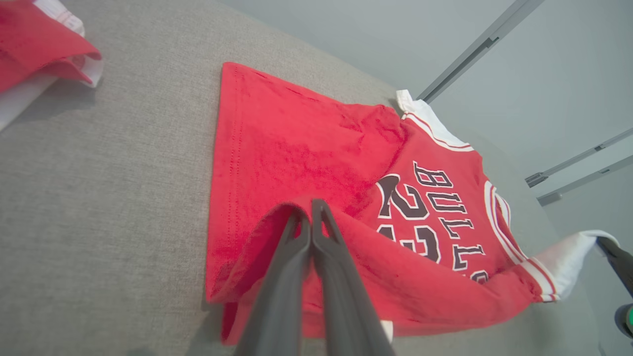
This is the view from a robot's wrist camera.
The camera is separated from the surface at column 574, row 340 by 34.7 cm.
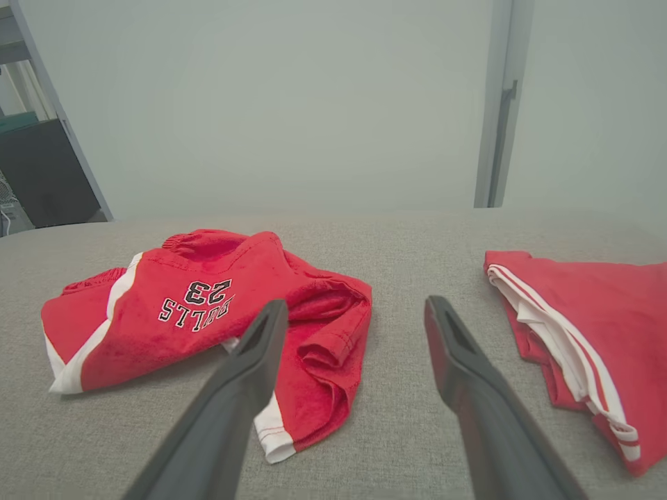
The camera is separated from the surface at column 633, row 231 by 40.1 cm.
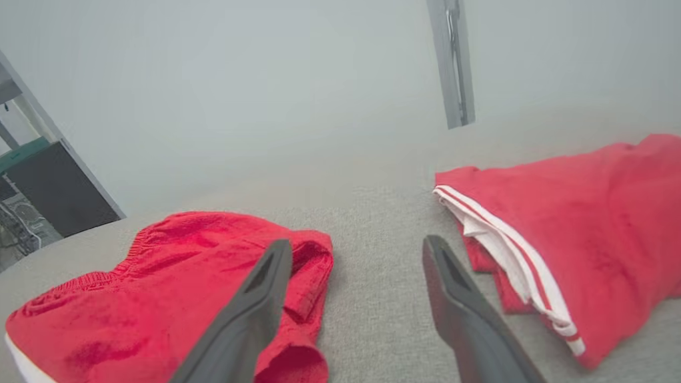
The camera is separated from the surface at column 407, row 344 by 20.4 cm.
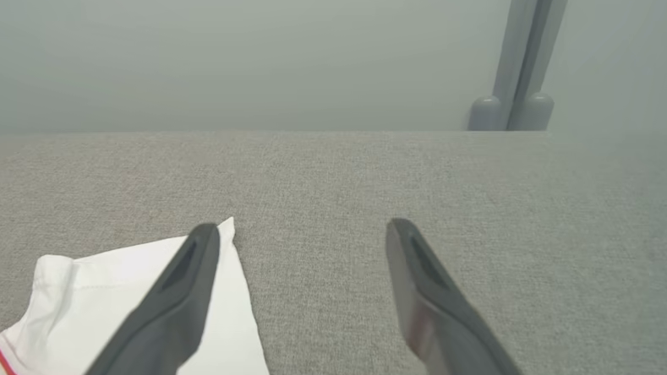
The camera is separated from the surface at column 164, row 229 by 26.7 cm.
